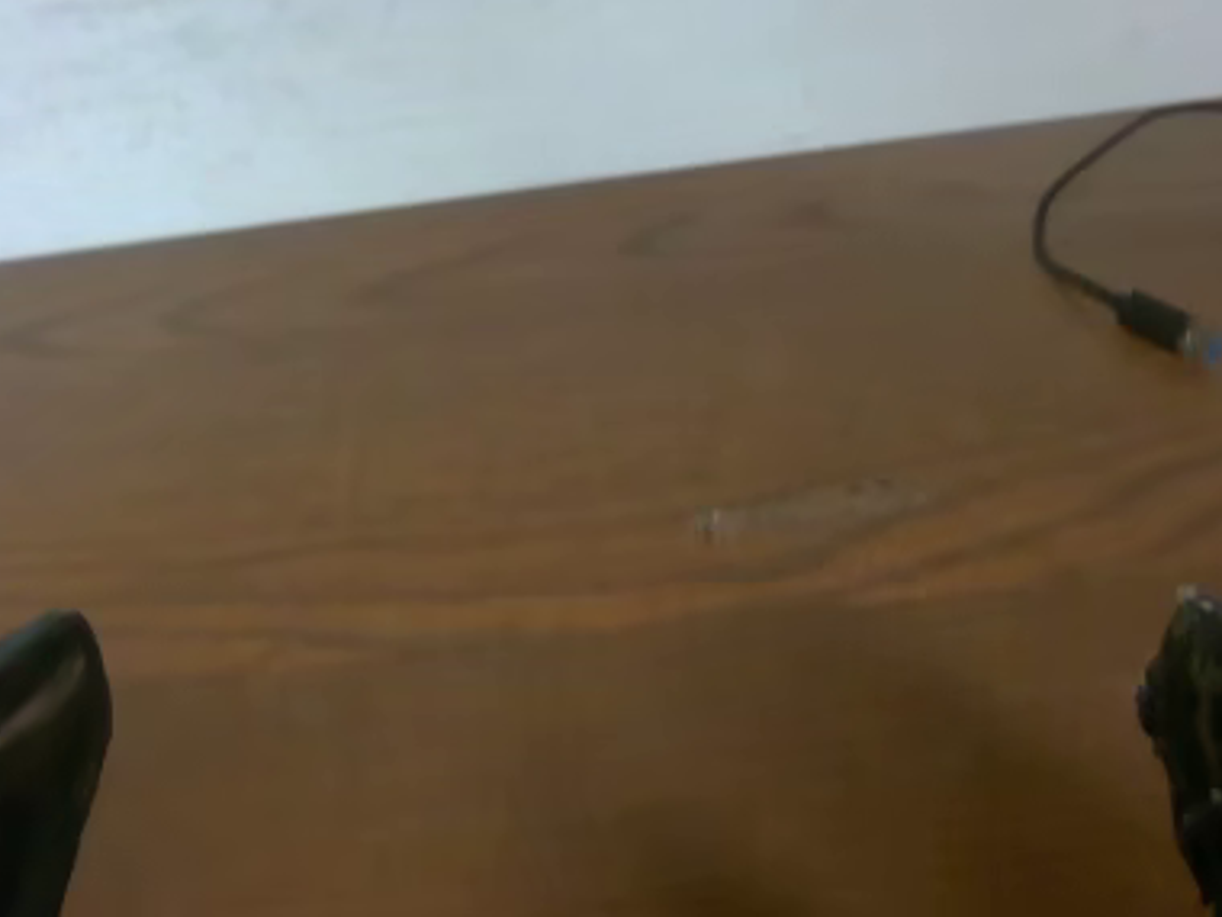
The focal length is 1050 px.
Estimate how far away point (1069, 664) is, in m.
0.290
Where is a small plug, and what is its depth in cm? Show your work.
Pixel: (1165, 323)
Endpoints: (1116, 303), (1221, 350)
Size in pixels = √((1221 - 1116)² + (350 - 303)²) = 115 px
Real size ≈ 4.3 cm
Distance from the camera = focal length × real size / size in pixels = 1050 × 4.3 / 115 = 39.3 cm
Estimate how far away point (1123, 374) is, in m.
0.397
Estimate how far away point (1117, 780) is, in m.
0.260
